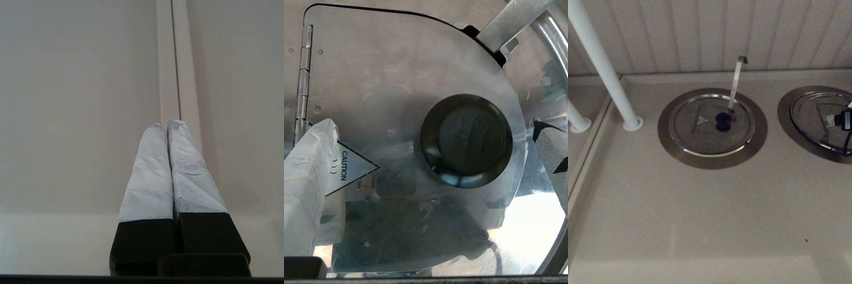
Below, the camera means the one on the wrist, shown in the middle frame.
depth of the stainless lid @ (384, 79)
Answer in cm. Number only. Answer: 13.5
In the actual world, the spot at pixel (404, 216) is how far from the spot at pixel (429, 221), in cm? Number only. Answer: 1.4
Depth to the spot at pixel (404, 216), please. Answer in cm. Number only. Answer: 13.4
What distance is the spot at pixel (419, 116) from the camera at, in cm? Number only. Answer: 13.5
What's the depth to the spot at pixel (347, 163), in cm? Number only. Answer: 12.9
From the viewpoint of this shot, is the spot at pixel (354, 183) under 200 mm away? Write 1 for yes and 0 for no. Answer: 1
